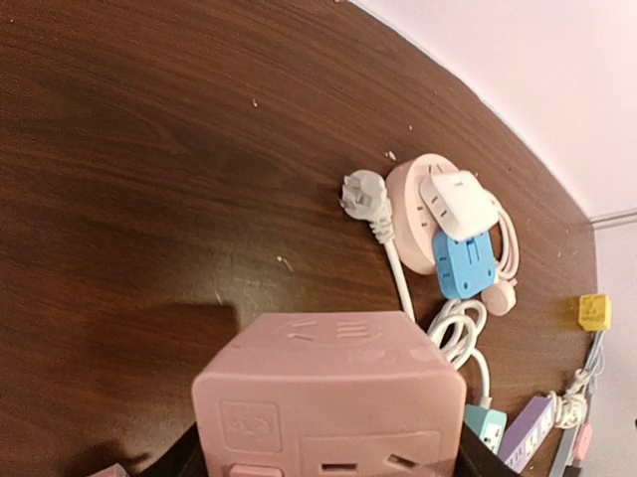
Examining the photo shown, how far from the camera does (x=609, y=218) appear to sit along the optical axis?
2.228 ft

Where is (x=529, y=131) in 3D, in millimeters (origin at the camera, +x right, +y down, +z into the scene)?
(339, -196, 469)

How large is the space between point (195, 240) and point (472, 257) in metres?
0.203

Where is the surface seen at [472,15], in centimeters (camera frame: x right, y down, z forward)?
(17.1, -27.4, 30.3)

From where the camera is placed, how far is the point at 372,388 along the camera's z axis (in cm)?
6.1

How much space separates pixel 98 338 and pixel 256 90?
0.192m

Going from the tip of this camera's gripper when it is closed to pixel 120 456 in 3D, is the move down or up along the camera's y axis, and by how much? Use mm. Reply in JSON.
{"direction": "down", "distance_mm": 65}

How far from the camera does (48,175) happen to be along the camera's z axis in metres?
0.140

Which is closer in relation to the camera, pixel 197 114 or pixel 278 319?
pixel 278 319

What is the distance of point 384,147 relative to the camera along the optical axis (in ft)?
0.919

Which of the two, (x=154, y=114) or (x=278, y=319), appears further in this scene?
(x=154, y=114)

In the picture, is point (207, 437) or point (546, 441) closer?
point (207, 437)

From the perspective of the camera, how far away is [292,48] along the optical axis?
243 millimetres

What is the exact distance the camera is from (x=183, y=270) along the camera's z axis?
179 millimetres

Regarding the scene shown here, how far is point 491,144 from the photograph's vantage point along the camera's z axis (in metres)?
0.395

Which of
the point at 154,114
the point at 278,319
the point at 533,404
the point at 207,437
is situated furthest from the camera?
the point at 533,404

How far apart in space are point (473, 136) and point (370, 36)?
0.174 metres

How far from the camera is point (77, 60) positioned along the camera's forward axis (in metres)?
0.151

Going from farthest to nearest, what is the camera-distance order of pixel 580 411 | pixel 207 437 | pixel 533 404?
pixel 580 411
pixel 533 404
pixel 207 437

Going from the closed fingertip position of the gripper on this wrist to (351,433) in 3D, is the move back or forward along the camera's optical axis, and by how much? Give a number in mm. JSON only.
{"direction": "back", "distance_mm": 32}

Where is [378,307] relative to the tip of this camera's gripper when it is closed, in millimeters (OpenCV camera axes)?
(38, -8, 157)

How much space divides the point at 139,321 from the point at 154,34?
0.193m

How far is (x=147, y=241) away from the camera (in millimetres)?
169

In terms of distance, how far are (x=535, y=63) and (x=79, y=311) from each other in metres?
0.538

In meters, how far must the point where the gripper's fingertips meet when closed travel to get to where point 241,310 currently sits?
0.114

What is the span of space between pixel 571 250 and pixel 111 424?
72.3 cm

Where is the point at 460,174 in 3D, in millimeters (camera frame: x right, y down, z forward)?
(111, -61, 259)
